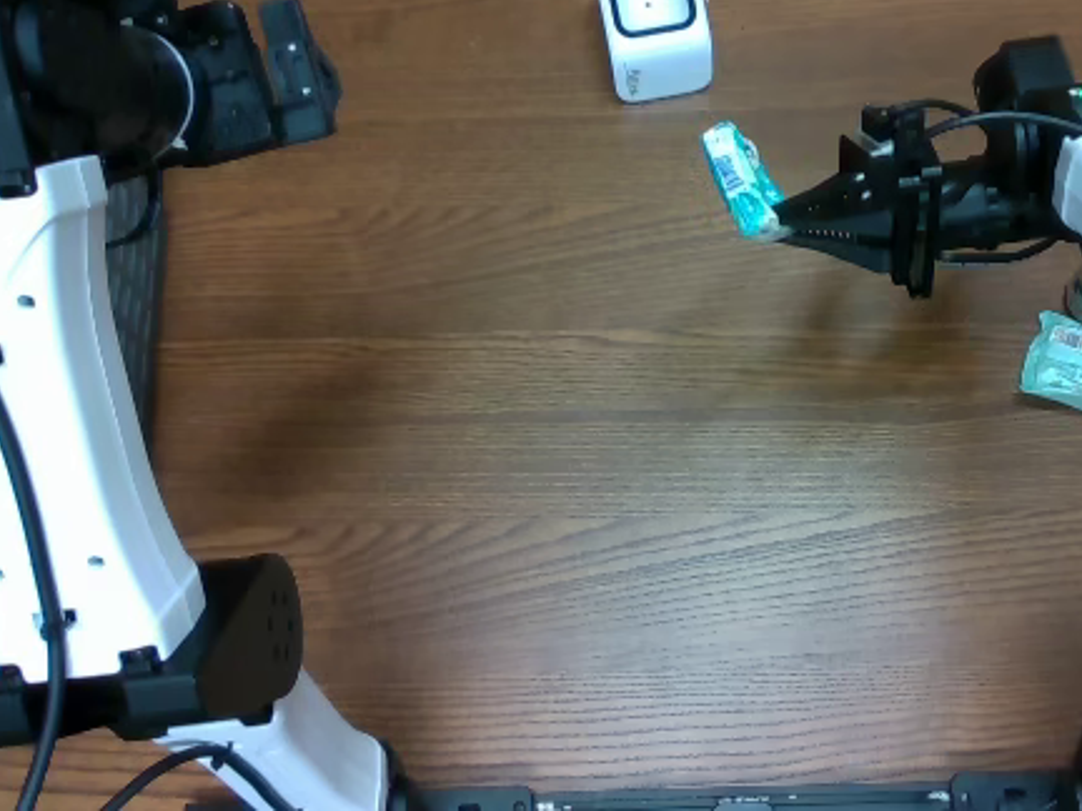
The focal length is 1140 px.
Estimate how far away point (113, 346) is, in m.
0.410
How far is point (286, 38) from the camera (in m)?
0.543
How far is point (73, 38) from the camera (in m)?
0.375
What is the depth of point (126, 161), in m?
0.525
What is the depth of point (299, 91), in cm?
54.1
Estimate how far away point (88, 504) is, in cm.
38.6
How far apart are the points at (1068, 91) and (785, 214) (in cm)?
18.6
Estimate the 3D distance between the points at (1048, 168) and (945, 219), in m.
0.079
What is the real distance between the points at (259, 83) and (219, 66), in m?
0.019
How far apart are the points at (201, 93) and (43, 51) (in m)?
0.157
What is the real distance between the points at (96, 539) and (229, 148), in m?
0.208
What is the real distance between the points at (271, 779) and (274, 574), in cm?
14.1
